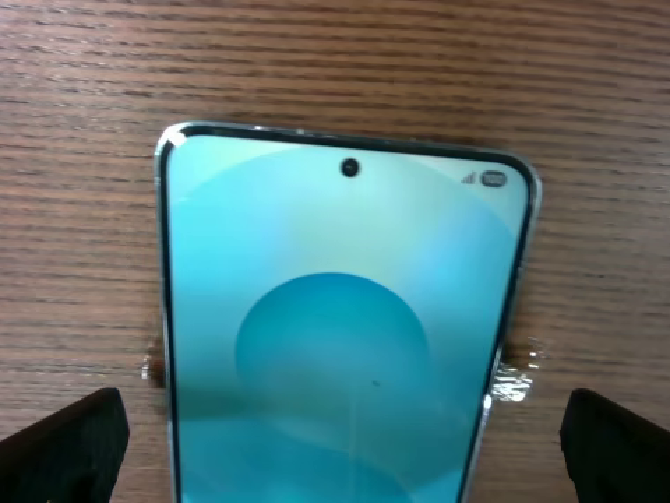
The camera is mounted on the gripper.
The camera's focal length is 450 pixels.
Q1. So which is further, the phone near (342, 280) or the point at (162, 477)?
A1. the point at (162, 477)

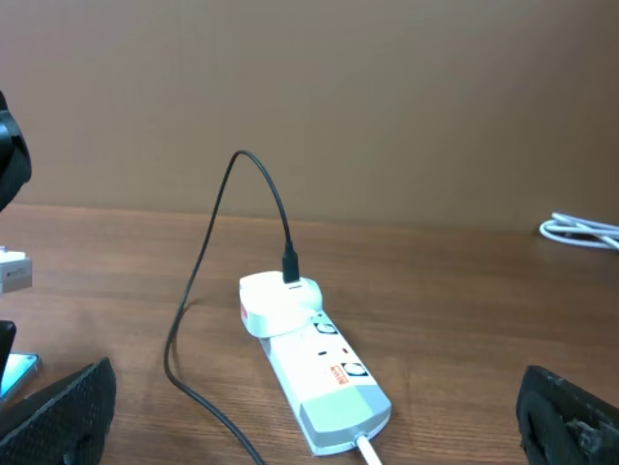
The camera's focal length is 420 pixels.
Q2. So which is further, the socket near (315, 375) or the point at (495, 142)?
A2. the point at (495, 142)

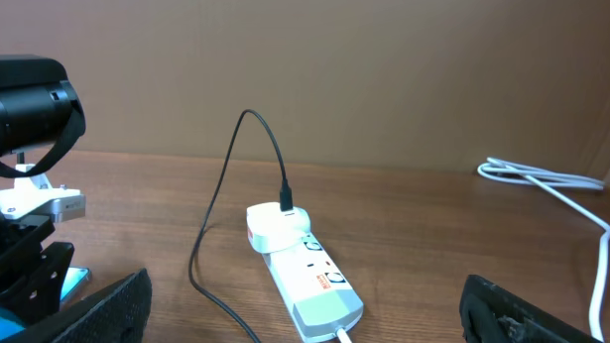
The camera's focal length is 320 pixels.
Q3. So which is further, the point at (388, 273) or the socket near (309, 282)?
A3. the point at (388, 273)

